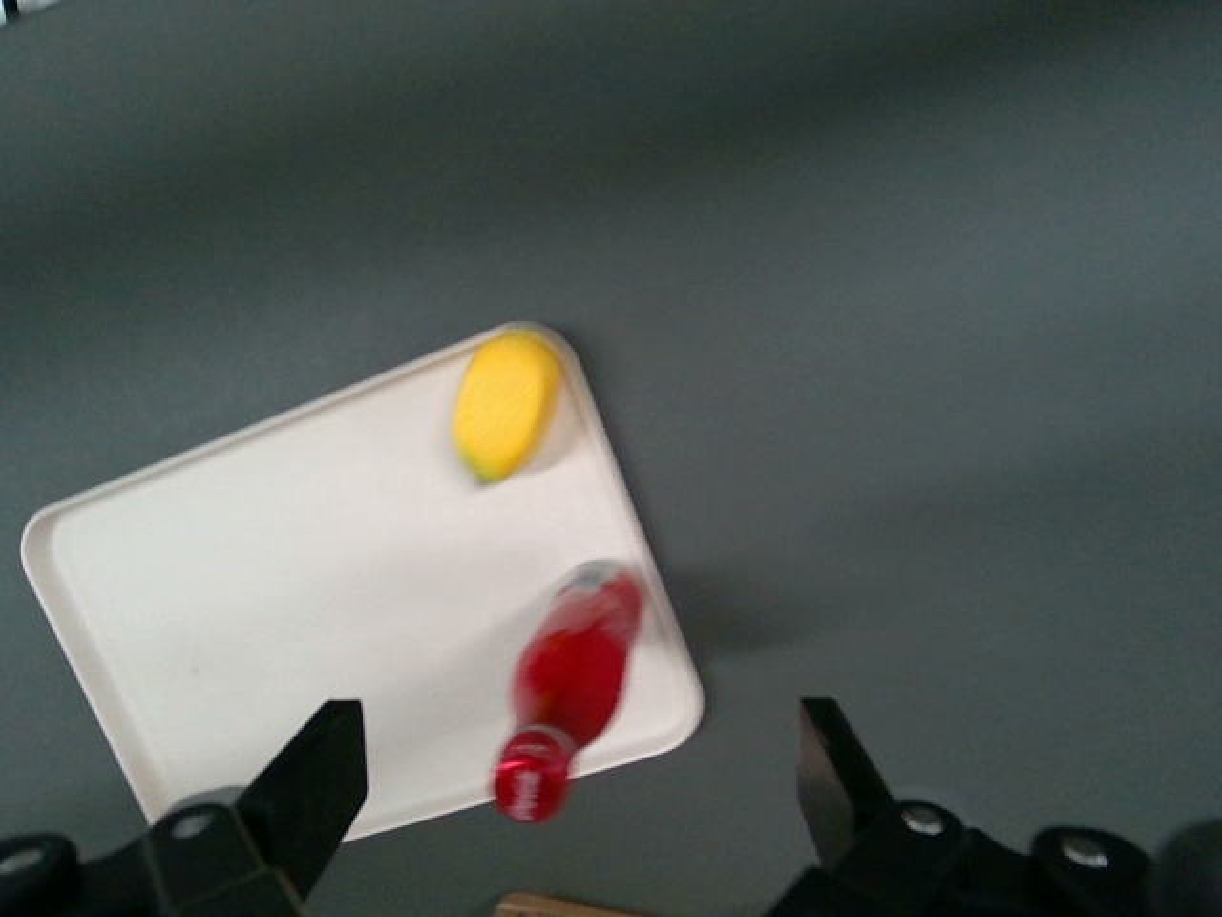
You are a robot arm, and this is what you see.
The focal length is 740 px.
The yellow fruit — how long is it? ~83 mm
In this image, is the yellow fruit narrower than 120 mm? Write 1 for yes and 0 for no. 1
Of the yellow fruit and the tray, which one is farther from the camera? the tray
